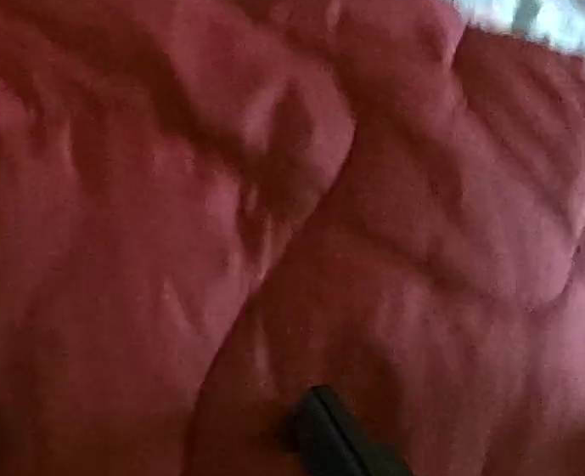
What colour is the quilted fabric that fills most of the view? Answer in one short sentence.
The quilted fabric is red.
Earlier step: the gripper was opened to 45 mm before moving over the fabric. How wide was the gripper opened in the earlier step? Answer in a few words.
45 mm
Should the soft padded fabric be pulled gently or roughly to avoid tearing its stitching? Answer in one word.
Gently
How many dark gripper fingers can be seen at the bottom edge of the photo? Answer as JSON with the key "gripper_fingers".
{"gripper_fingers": 1}
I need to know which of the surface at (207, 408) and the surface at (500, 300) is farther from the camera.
the surface at (500, 300)
